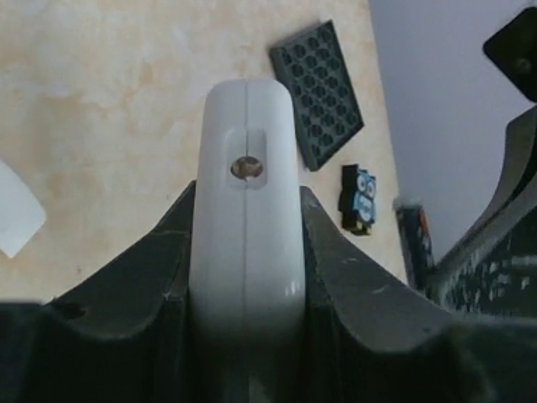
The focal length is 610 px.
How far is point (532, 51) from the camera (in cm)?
27.7
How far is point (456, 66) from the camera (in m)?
0.790
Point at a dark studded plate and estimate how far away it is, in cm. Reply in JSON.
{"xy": [306, 58], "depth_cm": 62.0}
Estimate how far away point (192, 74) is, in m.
0.481
